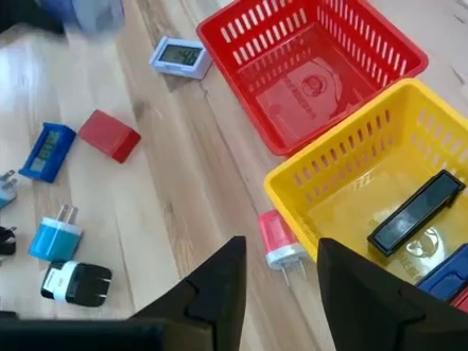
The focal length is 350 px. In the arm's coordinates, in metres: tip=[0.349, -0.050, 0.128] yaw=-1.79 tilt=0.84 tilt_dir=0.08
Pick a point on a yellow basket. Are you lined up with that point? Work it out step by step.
Yellow basket: pixel (339, 187)
Going straight down, the gripper lands at: (332, 303)
Offset right in the image ≈ 0.013 m
Offset up in the image ≈ 0.080 m
Image right, in the arm's axes = (cos(yaw), sin(yaw)) = (cos(-1.79), sin(-1.79)) = (-0.217, -0.976)
Image up, in the arm's axes = (-sin(yaw), cos(yaw)) = (0.976, -0.217)
Move = offset right · image right + offset up · image up = 0.013 · (-0.217, -0.976) + 0.080 · (0.976, -0.217) = (0.075, -0.030) m
Target = tip + move = (0.349, -0.050) + (0.075, -0.030) = (0.424, -0.080) m
Distance to move = √(0.075² + (-0.030)²) = 0.081 m
Lined up (within 0.02 m)? 0.081 ≥ 0.02, so no
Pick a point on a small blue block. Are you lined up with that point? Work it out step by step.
Small blue block: pixel (445, 281)
Going straight down, the gripper lands at: (332, 303)
Offset right in the image ≈ 0.064 m
Offset up in the image ≈ 0.005 m
Image right, in the arm's axes = (cos(yaw), sin(yaw)) = (cos(-1.79), sin(-1.79)) = (-0.217, -0.976)
Image up, in the arm's axes = (-sin(yaw), cos(yaw)) = (0.976, -0.217)
Move = offset right · image right + offset up · image up = 0.064 · (-0.217, -0.976) + 0.005 · (0.976, -0.217) = (-0.009, -0.064) m
Target = tip + move = (0.349, -0.050) + (-0.009, -0.064) = (0.340, -0.114) m
Distance to move = √((-0.009)² + (-0.064)²) = 0.065 m
Lined up (within 0.02 m)? 0.065 ≥ 0.02, so no
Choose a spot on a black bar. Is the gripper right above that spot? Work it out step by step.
Black bar: pixel (437, 192)
Going straight down, the gripper lands at: (332, 303)
Offset right in the image ≈ 0.071 m
Offset up in the image ≈ 0.057 m
Image right, in the arm's axes = (cos(yaw), sin(yaw)) = (cos(-1.79), sin(-1.79)) = (-0.217, -0.976)
Image up, in the arm's axes = (-sin(yaw), cos(yaw)) = (0.976, -0.217)
Move = offset right · image right + offset up · image up = 0.071 · (-0.217, -0.976) + 0.057 · (0.976, -0.217) = (0.040, -0.082) m
Target = tip + move = (0.349, -0.050) + (0.040, -0.082) = (0.389, -0.132) m
Distance to move = √(0.040² + (-0.082)²) = 0.091 m
Lined up (within 0.02 m)? 0.091 ≥ 0.02, so no
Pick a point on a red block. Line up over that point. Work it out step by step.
Red block: pixel (105, 132)
Going straight down, the gripper lands at: (332, 303)
Offset right in the image ≈ -0.202 m
Offset up in the image ≈ 0.166 m
Image right, in the arm's axes = (cos(yaw), sin(yaw)) = (cos(-1.79), sin(-1.79)) = (-0.217, -0.976)
Image up, in the arm's axes = (-sin(yaw), cos(yaw)) = (0.976, -0.217)
Move = offset right · image right + offset up · image up = -0.202 · (-0.217, -0.976) + 0.166 · (0.976, -0.217) = (0.206, 0.161) m
Target = tip + move = (0.349, -0.050) + (0.206, 0.161) = (0.555, 0.111) m
Distance to move = √(0.206² + 0.161²) = 0.261 m
Already lined up (within 0.02 m)? 0.261 ≥ 0.02, so no
